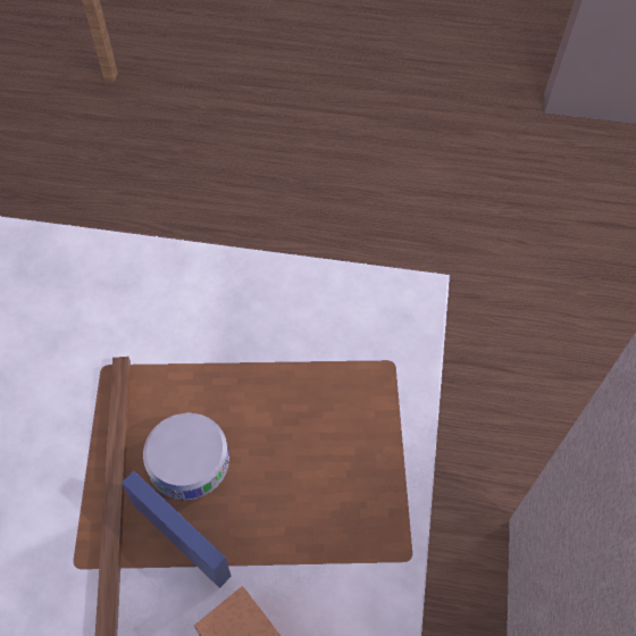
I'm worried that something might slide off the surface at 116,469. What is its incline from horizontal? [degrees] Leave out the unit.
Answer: 1
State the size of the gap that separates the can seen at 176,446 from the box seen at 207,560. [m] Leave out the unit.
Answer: 0.011
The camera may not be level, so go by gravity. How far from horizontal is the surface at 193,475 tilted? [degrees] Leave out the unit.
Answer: 0
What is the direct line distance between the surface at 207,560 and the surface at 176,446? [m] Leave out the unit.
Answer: 0.134
